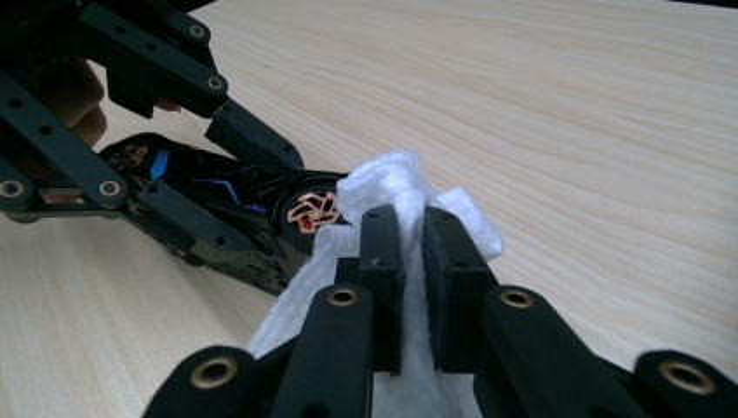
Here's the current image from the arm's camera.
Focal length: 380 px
**Question:** Which one is deeper in the image, the surface at (x=430, y=394) or the surface at (x=684, y=49)? Reply in plain English.
**Answer:** Farther: the surface at (x=684, y=49)

**Question:** Find a crumpled white wipe. Give the pixel, then the depth in m.
**Answer:** (x=392, y=180), 0.097 m

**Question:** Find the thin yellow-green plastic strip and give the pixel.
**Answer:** I can't tell, because I don't see any thin yellow-green plastic strip.

